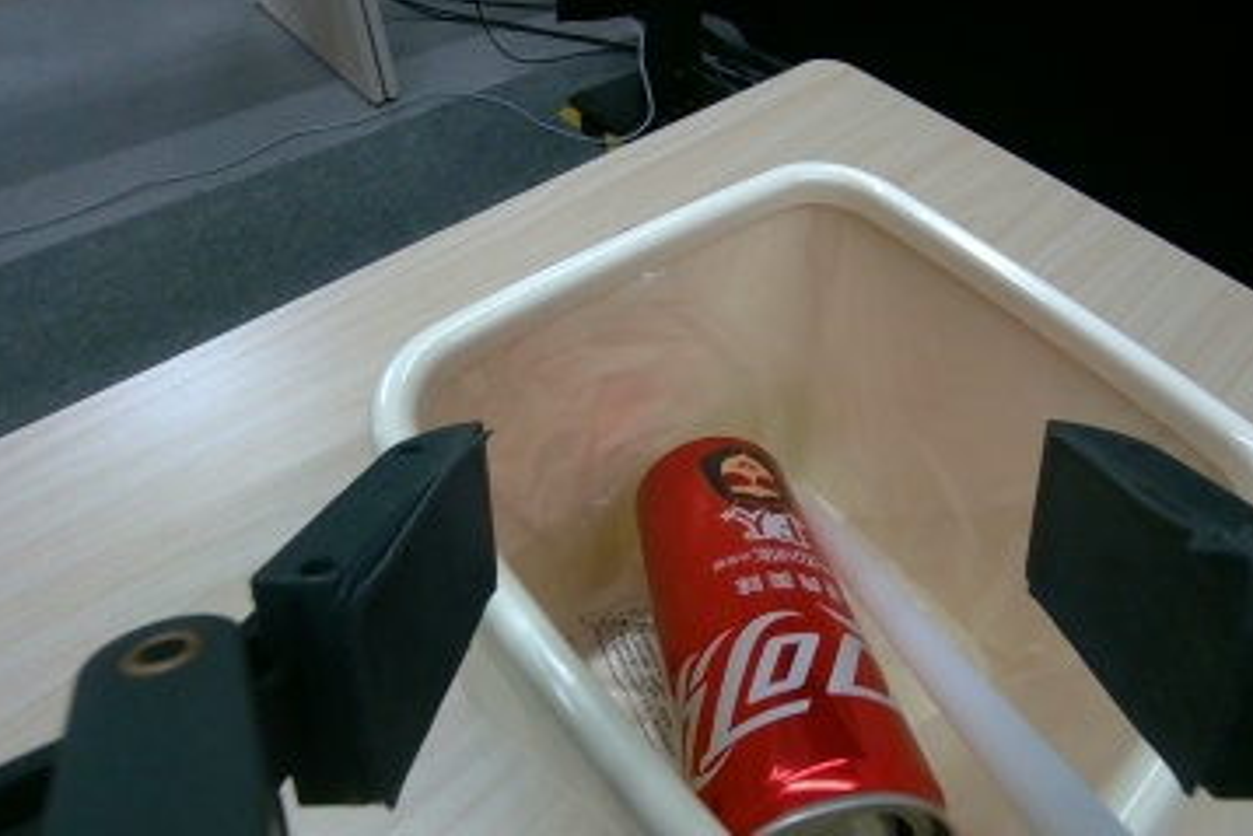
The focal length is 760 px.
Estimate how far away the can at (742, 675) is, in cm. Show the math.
True span ≈ 5.0 cm
Endpoints: (675, 709), (853, 620)
Apparent span = √((853 - 675)² + (709 - 620)²) = 199 px
Distance from the camera = focal length · true span / apparent span = 760 · 5.0 / 199 = 19.1 cm
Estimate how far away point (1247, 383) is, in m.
0.387
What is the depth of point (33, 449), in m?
0.304
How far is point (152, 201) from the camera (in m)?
1.302
